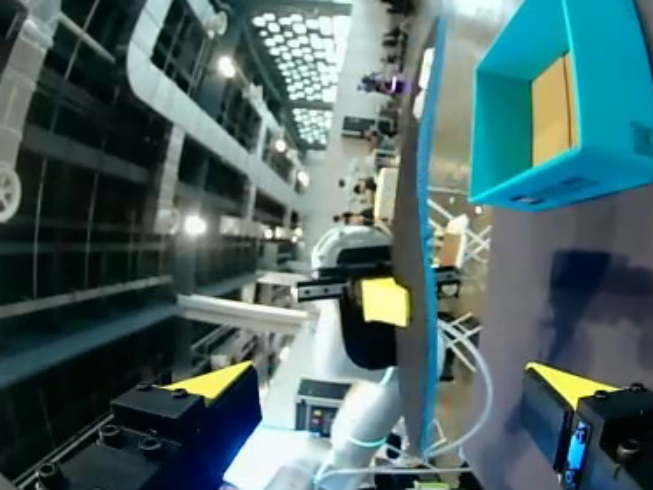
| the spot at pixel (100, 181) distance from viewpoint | 454 cm |
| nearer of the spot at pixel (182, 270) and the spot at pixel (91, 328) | The spot at pixel (91, 328) |
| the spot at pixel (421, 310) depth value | 18 cm |
